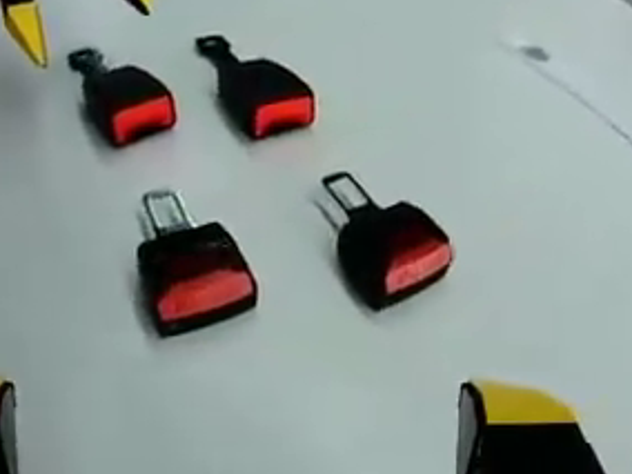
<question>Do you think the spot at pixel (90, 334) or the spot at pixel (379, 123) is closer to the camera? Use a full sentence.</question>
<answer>From the camera's viewpoint, the closer of the spot at pixel (90, 334) and the spot at pixel (379, 123) is the spot at pixel (90, 334).</answer>
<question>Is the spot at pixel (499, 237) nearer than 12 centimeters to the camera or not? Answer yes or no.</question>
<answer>No.</answer>
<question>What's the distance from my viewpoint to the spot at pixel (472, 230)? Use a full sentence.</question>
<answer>Seen from the camera, the spot at pixel (472, 230) lies at a depth of 29.4 centimeters.</answer>
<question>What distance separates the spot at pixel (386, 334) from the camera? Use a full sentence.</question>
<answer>As far as I can tell, the spot at pixel (386, 334) is 23.7 centimeters from the camera.</answer>
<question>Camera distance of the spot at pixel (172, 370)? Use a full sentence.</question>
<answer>Relative to the camera, the spot at pixel (172, 370) sits at a depth of 20.6 centimeters.</answer>
